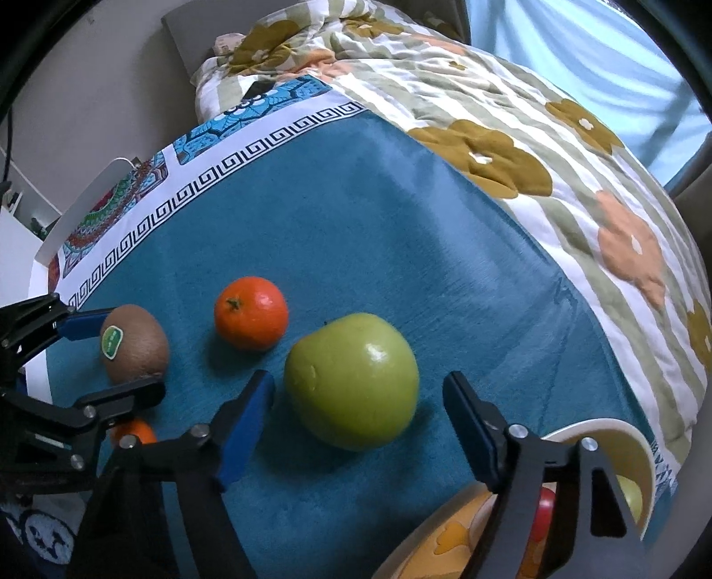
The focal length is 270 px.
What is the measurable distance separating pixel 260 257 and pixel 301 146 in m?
0.107

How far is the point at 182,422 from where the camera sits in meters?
0.126

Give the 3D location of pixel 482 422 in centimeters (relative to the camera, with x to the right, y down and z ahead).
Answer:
(4.1, 3.8, 7.5)

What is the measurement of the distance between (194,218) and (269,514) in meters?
0.206

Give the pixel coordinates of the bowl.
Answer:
(623, 441)

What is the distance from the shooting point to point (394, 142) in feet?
0.630

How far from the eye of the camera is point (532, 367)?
4.97 inches

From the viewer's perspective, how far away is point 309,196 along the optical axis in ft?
0.571

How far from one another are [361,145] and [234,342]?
17.2cm

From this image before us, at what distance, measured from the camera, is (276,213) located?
0.561 ft

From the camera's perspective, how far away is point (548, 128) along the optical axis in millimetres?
464

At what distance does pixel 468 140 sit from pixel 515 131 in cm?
15.0

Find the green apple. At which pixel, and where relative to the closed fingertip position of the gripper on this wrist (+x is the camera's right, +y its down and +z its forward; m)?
[352,379], offset (-0.003, -0.012, -0.042)

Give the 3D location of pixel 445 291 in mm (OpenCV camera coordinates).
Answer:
(49, -7, 145)

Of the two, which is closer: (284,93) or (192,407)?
(192,407)

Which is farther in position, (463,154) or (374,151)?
(463,154)

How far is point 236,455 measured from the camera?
0.068 m

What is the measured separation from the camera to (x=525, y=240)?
15.4 centimetres

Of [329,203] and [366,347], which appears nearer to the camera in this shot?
[366,347]

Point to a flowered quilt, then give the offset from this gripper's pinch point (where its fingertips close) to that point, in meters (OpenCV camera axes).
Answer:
[512,147], offset (0.318, -0.355, 0.296)
